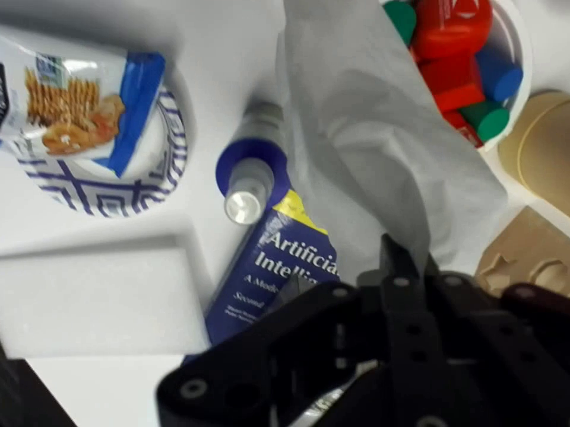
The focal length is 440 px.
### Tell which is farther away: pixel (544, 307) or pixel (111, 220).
Pixel (111, 220)

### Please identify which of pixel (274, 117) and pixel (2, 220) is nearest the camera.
Pixel (274, 117)

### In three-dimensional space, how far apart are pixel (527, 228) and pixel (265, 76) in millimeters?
Approximately 294 millimetres

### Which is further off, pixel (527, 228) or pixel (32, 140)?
Pixel (527, 228)

